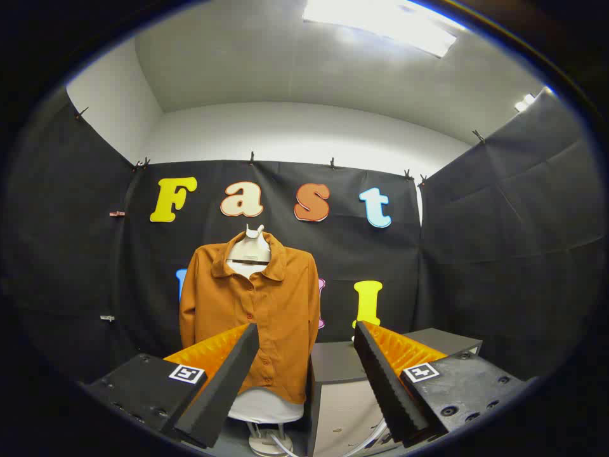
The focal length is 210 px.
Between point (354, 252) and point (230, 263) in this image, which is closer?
point (230, 263)

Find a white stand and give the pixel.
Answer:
(268, 438)

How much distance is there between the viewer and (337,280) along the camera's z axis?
102.6 cm

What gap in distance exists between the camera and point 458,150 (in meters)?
1.98

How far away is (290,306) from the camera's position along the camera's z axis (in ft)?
1.86

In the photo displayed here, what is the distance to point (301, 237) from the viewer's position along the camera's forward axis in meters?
1.06

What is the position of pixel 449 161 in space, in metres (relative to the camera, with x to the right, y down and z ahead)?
(1.659, -0.911, 1.850)

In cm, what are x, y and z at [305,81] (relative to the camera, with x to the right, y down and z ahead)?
(0.0, -167.2, 155.2)

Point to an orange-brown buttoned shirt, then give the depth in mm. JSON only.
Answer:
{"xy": [252, 311], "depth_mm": 544}

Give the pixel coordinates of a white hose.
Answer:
[375,435]

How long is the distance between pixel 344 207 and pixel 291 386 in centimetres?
100.3

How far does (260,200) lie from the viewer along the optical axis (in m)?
1.10

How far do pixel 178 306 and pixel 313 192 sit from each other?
1020 millimetres

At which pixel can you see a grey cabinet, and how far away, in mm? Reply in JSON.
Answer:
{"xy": [340, 386], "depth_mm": 335}

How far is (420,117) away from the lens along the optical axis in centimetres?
184.5

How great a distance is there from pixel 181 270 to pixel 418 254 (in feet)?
4.41

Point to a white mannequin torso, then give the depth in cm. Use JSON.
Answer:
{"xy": [250, 249], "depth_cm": 64.6}

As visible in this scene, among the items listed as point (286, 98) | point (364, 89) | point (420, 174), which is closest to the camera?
point (420, 174)

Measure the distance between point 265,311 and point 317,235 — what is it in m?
0.60

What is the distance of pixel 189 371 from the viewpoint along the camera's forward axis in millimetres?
61

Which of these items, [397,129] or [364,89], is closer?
[364,89]

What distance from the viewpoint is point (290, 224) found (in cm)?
107.4
